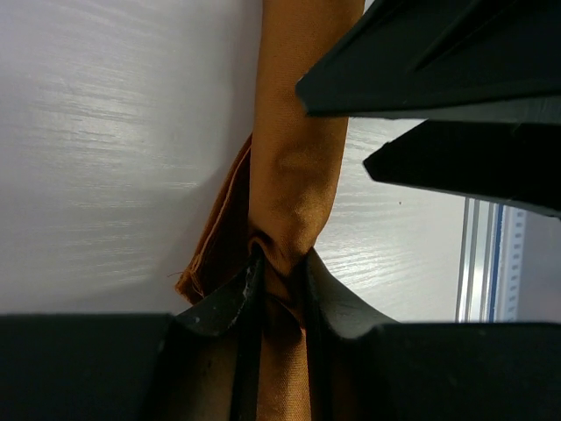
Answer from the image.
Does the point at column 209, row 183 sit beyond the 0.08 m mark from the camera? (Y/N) Y
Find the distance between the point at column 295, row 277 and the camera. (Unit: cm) 13.0
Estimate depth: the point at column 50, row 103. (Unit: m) 0.102
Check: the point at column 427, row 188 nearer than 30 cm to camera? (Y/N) Y
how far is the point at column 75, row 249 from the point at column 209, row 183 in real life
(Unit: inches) 2.0
